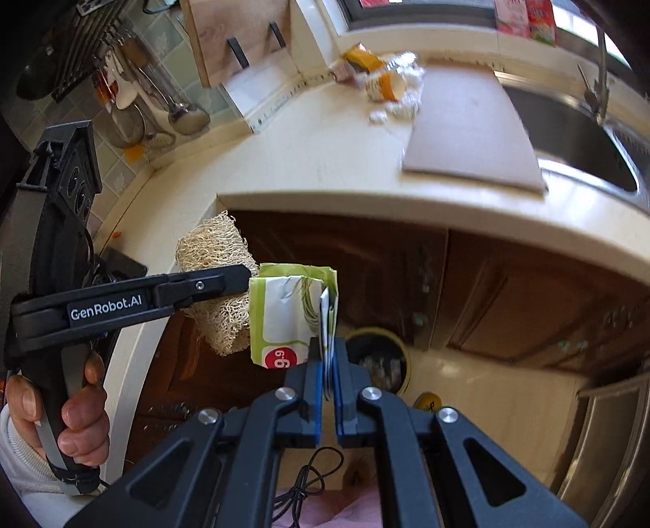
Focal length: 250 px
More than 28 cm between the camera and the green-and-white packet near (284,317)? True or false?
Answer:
False.
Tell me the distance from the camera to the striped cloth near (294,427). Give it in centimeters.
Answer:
I can't spot any striped cloth.
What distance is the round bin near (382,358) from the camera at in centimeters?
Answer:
83.7 cm.
